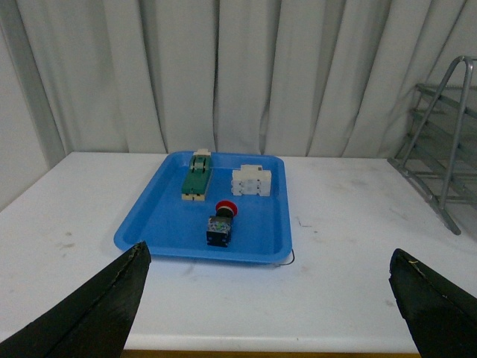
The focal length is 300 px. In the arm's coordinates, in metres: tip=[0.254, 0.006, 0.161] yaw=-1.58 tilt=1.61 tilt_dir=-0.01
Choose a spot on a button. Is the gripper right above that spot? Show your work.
Button: pixel (221, 222)
Where the gripper would land: below the image
Error right in the image ~ -0.030 m
Error up in the image ~ 0.303 m
Image right, in the arm's axes = (cos(yaw), sin(yaw)) = (cos(-1.58), sin(-1.58)) = (-0.009, -1.000)
Image up, in the arm's axes = (-sin(yaw), cos(yaw)) = (1.000, -0.009)
Move = error right * image right + error up * image up = -0.030 * (-0.009, -1.000) + 0.303 * (1.000, -0.009) = (0.303, 0.027) m
Goal = tip + move = (0.254, 0.006) + (0.303, 0.027) = (0.557, 0.033) m
Length of the move = sqrt(0.303**2 + 0.027**2) = 0.304 m
Lined up (within 0.02 m)? 0.304 >= 0.02, so no
